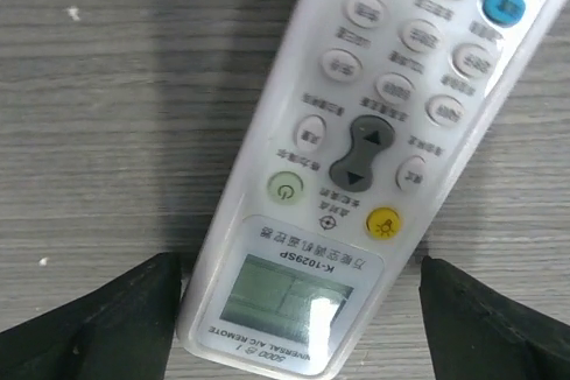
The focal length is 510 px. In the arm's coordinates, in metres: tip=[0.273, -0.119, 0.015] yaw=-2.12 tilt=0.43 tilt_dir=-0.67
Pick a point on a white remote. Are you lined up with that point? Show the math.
White remote: pixel (433, 0)
Going straight down, the gripper lands at: (297, 268)
Gap right in the image ≈ 0.025 m
Gap up in the image ≈ 0.075 m
Image right, in the arm's axes = (cos(yaw), sin(yaw)) = (cos(-2.12), sin(-2.12)) = (-0.522, -0.853)
Image up, in the arm's axes = (-sin(yaw), cos(yaw)) = (0.853, -0.522)
Move = gap right * image right + gap up * image up = 0.025 * (-0.522, -0.853) + 0.075 * (0.853, -0.522) = (0.051, -0.060) m
Target = tip + move = (0.273, -0.119) + (0.051, -0.060) = (0.324, -0.179) m
Length of the move = sqrt(0.051^2 + (-0.060)^2) = 0.079 m
Lined up (within 0.02 m)? 0.079 >= 0.02, so no
